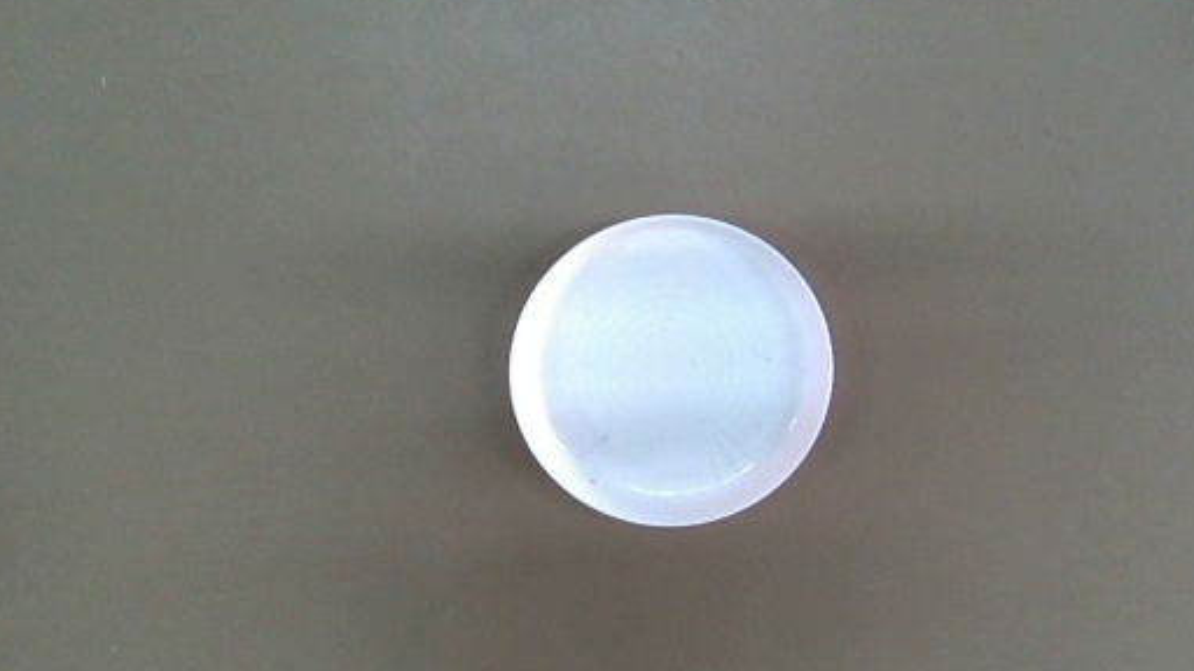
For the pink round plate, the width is 18.6 cm.
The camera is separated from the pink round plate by 53.2 cm.
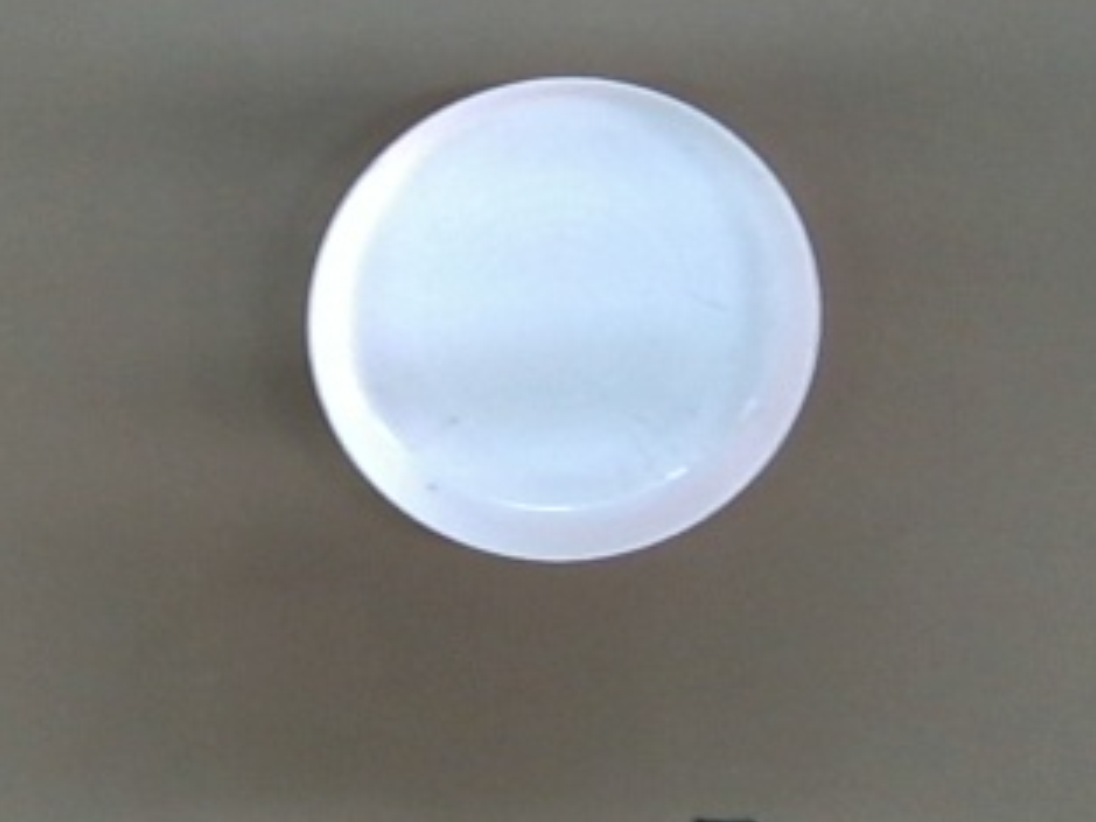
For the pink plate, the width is 18.8 cm.
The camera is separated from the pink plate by 51.0 cm.
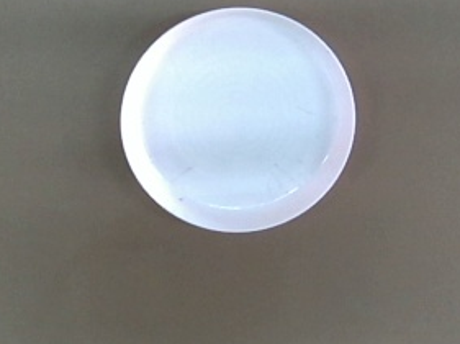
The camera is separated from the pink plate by 51.4 cm.
